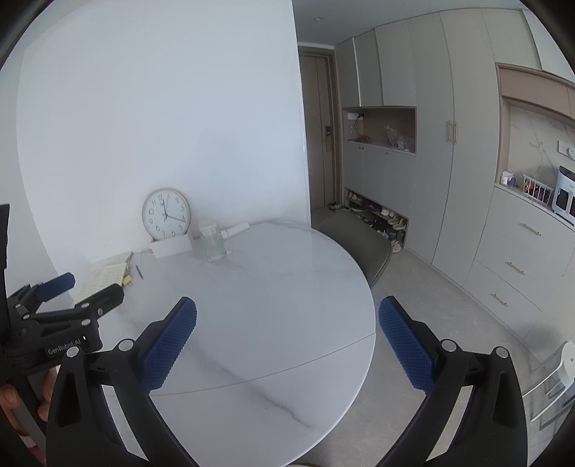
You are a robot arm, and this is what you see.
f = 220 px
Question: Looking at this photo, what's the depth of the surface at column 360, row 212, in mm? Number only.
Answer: 2773

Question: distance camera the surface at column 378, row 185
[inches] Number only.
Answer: 89.1

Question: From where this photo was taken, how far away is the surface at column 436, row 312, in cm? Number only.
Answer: 131.3

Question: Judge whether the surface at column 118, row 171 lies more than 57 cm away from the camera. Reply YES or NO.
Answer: YES

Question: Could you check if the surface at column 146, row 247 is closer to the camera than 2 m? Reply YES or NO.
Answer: YES

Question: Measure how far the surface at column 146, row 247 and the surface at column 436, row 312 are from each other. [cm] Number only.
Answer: 193.7

